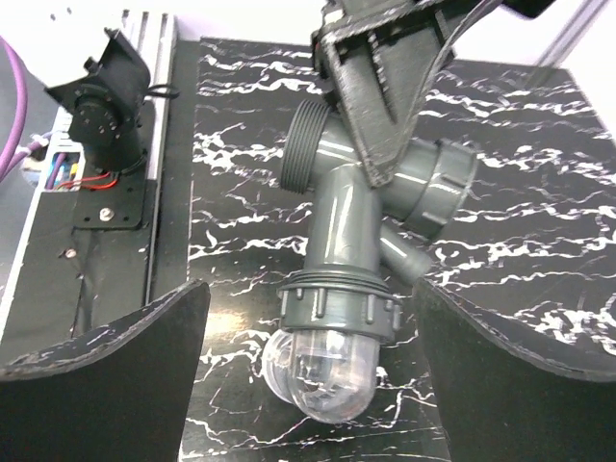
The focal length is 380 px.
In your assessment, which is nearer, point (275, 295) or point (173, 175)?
point (275, 295)

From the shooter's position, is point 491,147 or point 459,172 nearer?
point 459,172

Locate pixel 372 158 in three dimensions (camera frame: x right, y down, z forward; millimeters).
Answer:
(33, -42, 207)

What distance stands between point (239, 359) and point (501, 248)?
0.36 metres

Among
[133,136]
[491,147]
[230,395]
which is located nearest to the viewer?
[230,395]

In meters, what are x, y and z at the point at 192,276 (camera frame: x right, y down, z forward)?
(-0.129, 0.045, 0.408)

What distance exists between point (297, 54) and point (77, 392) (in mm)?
643

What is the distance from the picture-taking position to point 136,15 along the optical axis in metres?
0.60

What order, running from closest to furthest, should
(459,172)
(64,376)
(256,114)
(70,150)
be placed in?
(64,376), (459,172), (70,150), (256,114)

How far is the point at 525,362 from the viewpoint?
0.07 meters

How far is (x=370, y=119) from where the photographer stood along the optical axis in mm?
205

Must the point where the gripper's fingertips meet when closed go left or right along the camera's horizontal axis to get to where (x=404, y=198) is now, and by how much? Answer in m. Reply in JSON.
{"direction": "right", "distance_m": 0.055}

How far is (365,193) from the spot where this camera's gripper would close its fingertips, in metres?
0.08

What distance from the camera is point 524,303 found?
1.512 ft

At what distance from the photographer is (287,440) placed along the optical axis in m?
0.35

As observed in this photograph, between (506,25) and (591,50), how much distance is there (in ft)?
0.55

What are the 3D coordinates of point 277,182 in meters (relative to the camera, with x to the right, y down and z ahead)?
(-0.044, -0.068, 0.487)

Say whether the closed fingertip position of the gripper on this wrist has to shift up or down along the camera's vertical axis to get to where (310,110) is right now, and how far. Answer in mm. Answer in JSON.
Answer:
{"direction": "up", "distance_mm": 91}

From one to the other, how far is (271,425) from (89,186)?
1.077 feet

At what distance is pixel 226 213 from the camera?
1.487ft

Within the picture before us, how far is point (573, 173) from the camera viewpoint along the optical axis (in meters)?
0.59

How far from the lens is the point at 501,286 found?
0.47 meters

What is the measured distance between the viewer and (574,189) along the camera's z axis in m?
0.58

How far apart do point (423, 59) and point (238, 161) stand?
33.1 cm

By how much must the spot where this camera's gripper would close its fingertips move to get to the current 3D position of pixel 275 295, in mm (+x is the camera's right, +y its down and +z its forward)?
(-38, 47, 264)

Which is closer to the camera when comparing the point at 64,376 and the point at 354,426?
the point at 64,376

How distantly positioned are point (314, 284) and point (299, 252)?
25.9cm
